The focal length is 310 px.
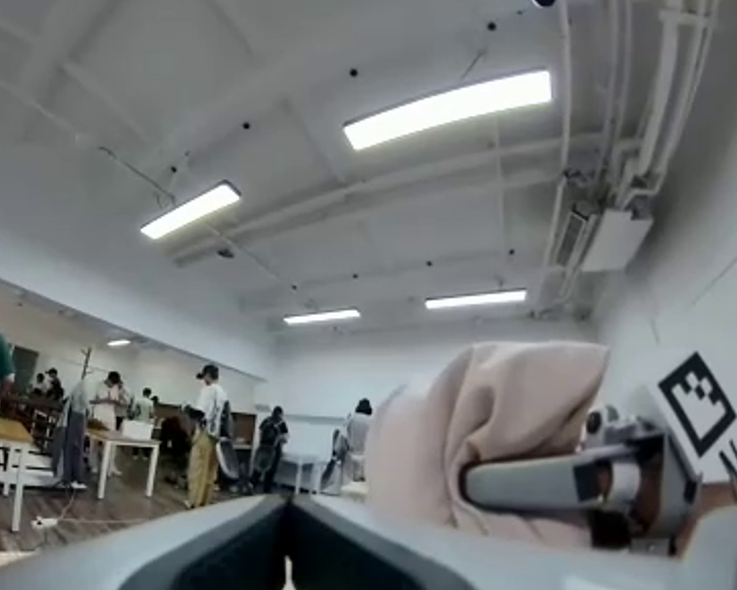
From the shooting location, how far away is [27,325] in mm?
3133

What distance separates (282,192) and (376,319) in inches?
106.55

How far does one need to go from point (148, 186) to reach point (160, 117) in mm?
926

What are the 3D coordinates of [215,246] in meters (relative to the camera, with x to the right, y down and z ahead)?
(-1.867, -0.665, 3.532)

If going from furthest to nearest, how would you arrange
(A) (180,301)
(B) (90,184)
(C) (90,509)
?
(A) (180,301)
(B) (90,184)
(C) (90,509)

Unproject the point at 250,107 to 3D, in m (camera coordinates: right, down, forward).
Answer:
(-0.878, -1.590, 2.269)

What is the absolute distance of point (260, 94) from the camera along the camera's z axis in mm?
2195

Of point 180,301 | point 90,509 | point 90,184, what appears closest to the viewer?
point 90,509

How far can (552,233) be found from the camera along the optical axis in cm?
280.3

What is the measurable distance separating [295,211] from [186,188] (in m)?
1.222

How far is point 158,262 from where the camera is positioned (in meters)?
3.508

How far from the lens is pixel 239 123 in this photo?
7.836 feet

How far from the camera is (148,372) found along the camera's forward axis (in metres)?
4.595

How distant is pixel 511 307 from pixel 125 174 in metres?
5.291

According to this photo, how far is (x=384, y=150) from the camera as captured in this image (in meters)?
2.748

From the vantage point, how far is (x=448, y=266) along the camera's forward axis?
13.546 ft

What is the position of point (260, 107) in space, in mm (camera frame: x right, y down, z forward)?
(-797, -1583, 2289)

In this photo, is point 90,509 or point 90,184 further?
point 90,184

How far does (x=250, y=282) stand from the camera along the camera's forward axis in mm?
4464

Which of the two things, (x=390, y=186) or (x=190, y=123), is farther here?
(x=390, y=186)

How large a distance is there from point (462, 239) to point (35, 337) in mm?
6718

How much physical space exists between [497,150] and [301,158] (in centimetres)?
165.9

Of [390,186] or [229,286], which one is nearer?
[390,186]
